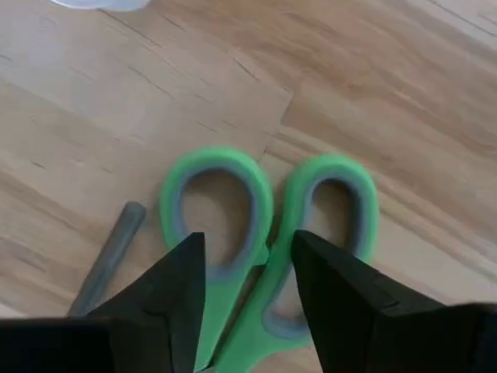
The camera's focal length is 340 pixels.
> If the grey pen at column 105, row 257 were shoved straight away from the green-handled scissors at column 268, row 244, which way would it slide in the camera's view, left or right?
left
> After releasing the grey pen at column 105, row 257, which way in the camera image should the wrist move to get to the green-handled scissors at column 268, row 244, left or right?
right
